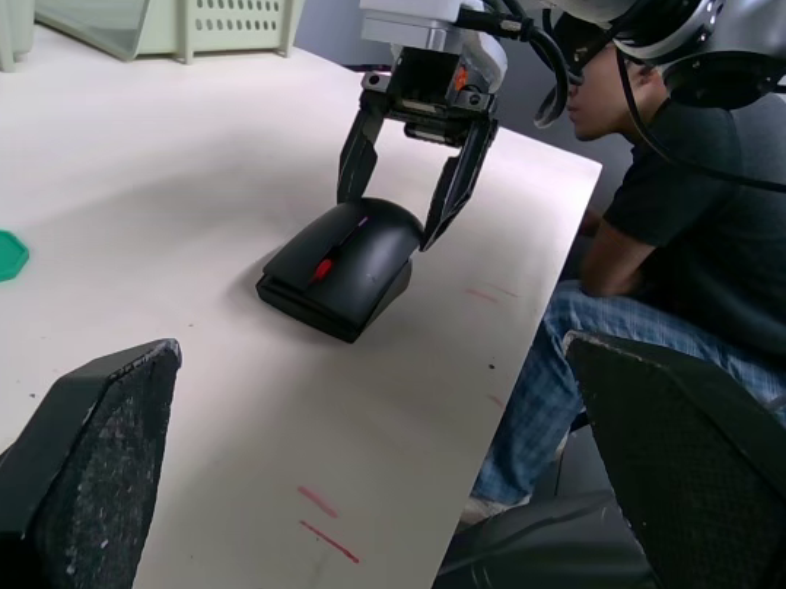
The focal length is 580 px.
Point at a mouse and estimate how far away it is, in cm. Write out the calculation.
Location: (343, 268)
Edges: (307, 227), (388, 305)
Apparent span = √((388 - 307)² + (305 - 227)²) = 112 px
Actual span ≈ 5.7 cm
Depth = focal length × actual span / apparent span = 580 × 5.7 / 112 = 29.5 cm
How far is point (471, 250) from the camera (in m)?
0.390
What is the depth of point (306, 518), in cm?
17.8
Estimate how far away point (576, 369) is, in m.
0.102
